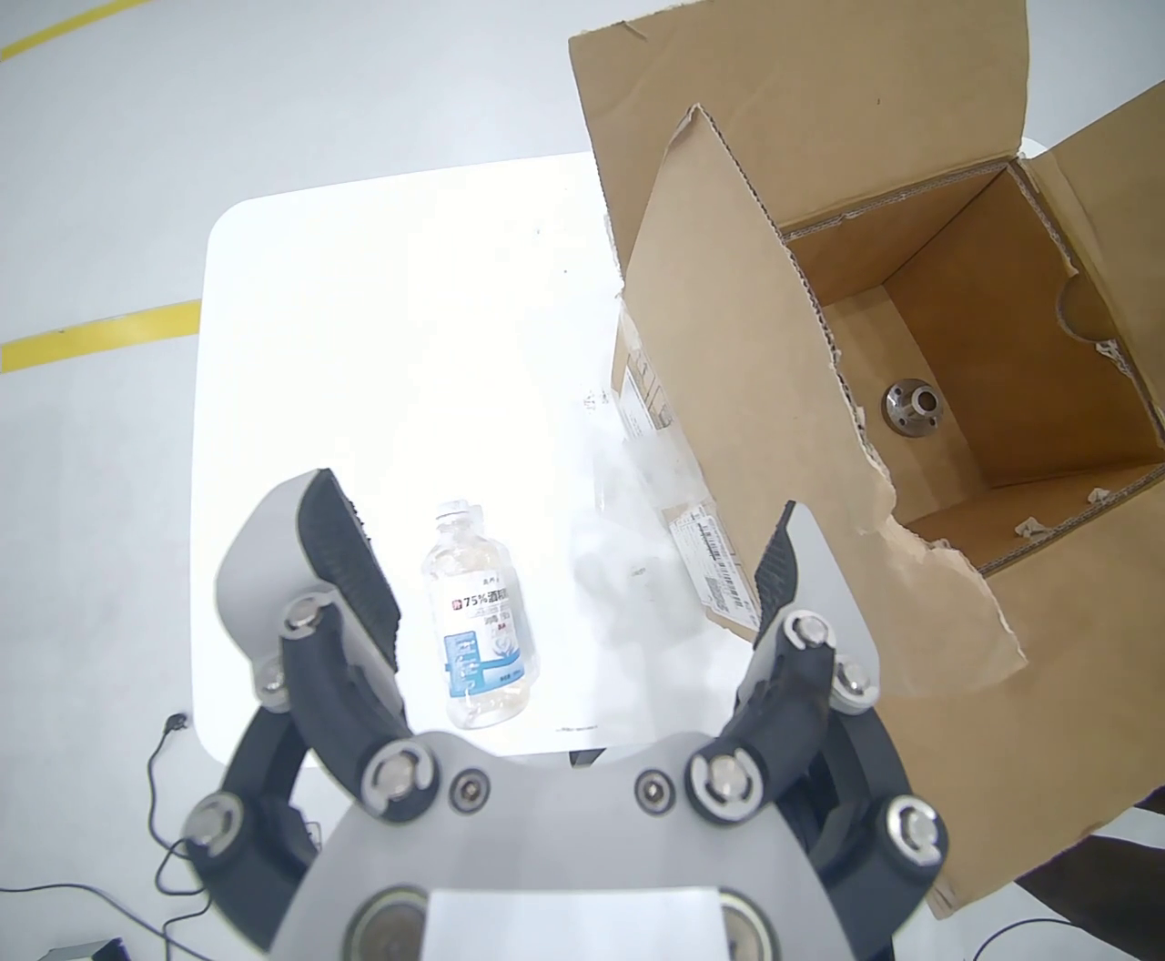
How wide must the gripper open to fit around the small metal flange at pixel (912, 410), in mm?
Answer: 59 millimetres.
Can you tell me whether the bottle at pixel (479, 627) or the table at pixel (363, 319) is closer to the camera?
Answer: The bottle.
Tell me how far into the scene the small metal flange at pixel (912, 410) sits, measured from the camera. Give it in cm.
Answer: 39.9 centimetres.
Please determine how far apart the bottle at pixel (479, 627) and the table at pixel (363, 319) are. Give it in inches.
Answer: 13.2 inches.
